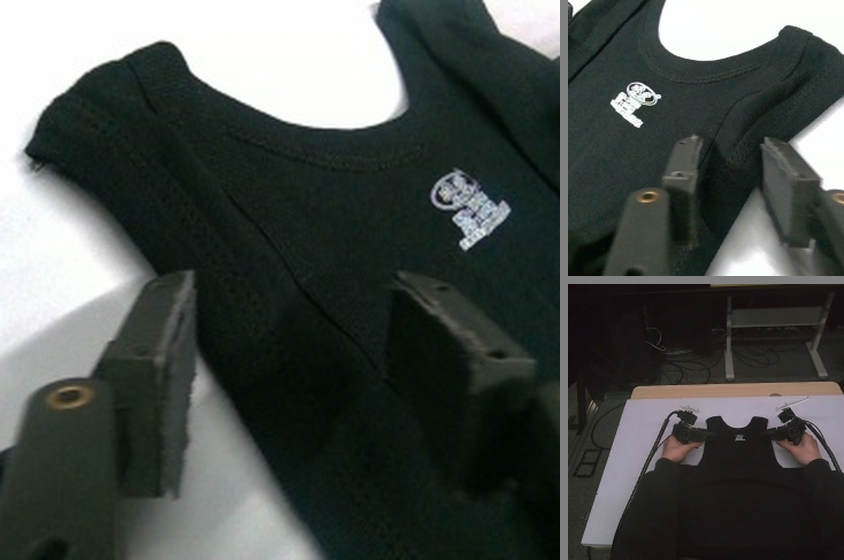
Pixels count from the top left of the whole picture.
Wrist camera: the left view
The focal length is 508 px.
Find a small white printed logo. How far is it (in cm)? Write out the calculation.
Position in the image: (470, 208)
Edges: (448, 176), (489, 232)
Apparent size = √((489 - 448)² + (232 - 176)²) = 69 px
True size ≈ 2.3 cm
Distance = focal length × true size / apparent size = 508 × 2.3 / 69 = 16.9 cm
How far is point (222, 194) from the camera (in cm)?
13.2
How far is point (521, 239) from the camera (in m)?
0.166
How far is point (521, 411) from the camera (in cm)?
7.0
